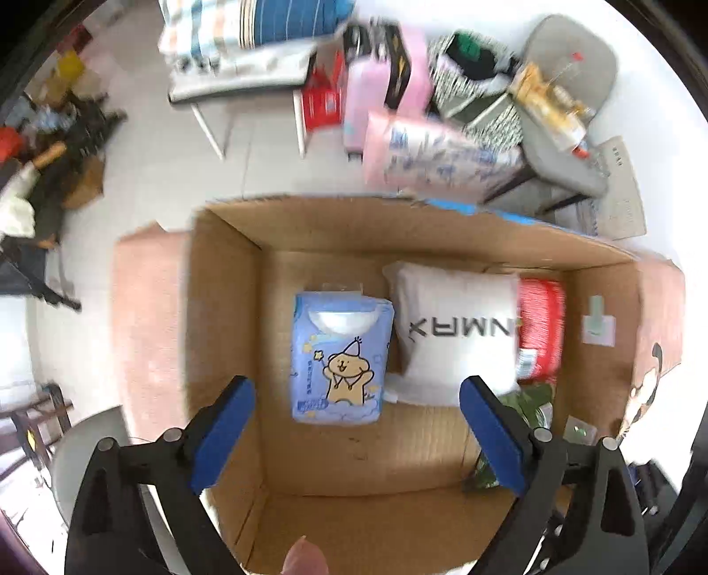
The pink floral pillow at (x=443, y=155) sits deeper in the scene than the green pack at (x=533, y=400), by 49.5 centimetres.
The actual distance between the cartoon bear at (x=339, y=358) and the open cardboard box at (x=221, y=319) is close to 9.0 centimetres.
Comparing the open cardboard box at (x=221, y=319) and the red pack at (x=541, y=327), the more distant object is the red pack.
From the pink floral pillow at (x=443, y=155) to the white pillow pack at (x=456, y=336) it is 71.0 centimetres.
Along the depth axis, the pink suitcase at (x=376, y=80) lies beyond the cartoon bear at (x=339, y=358) by 31.2 centimetres.
The camera is separated from the white pillow pack at (x=456, y=336) by 18.8 centimetres.
The depth of point (x=429, y=220) is 14.4 centimetres.
As far as I can tell, point (x=135, y=382) is 22.3 centimetres from the camera.
